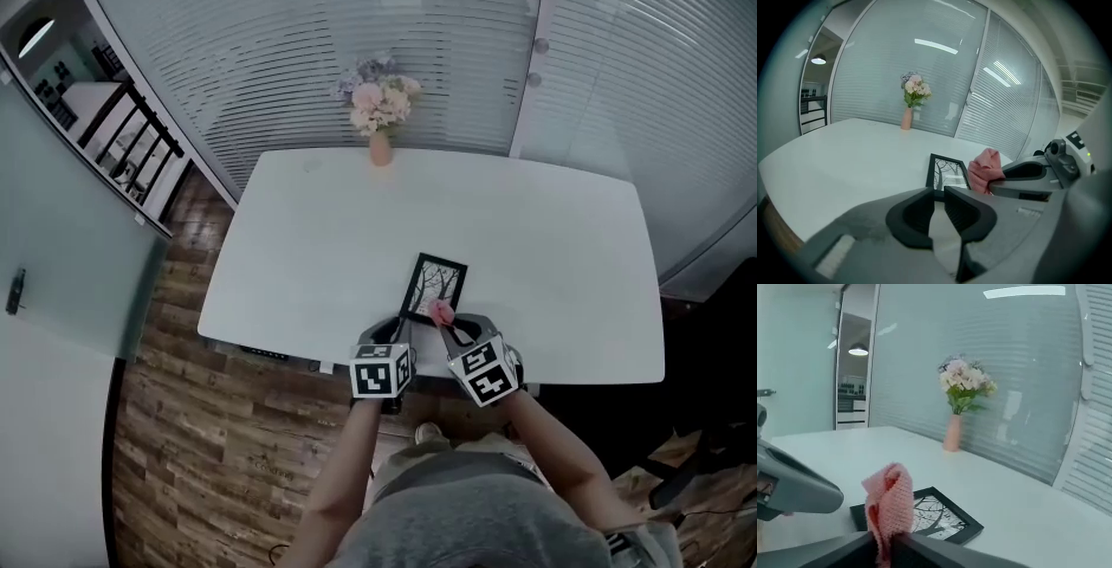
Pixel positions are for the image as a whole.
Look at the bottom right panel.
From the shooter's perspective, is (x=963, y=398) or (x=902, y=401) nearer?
(x=963, y=398)

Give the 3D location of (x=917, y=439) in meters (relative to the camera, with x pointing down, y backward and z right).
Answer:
(0.057, -0.624, -0.066)

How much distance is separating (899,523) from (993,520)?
0.196 meters

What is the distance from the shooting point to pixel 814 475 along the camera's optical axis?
12.4cm

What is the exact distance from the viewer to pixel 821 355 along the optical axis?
4.477ft

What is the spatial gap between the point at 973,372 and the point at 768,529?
53.8 cm

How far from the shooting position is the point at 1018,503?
0.282m

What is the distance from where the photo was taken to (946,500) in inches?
8.92

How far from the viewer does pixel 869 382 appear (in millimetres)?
995

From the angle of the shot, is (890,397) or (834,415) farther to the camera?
(834,415)

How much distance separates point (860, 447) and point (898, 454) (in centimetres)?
12.5

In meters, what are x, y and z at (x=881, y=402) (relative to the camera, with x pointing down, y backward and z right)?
(-0.154, -0.921, -0.322)

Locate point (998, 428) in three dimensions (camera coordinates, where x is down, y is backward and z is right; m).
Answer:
(0.006, -0.530, 0.220)

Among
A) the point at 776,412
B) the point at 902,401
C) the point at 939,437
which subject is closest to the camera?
the point at 939,437

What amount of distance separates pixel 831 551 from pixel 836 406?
1938mm

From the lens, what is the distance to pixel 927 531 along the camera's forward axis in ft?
0.519

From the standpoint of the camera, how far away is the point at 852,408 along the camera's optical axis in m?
1.993

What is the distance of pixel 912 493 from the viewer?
0.100m

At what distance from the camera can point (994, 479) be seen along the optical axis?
1.230 feet

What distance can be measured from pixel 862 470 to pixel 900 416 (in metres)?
0.569

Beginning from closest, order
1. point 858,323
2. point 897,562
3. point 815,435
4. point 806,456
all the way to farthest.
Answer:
point 897,562
point 806,456
point 815,435
point 858,323

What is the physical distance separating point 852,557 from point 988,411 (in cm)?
56.3

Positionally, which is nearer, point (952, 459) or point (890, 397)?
point (952, 459)
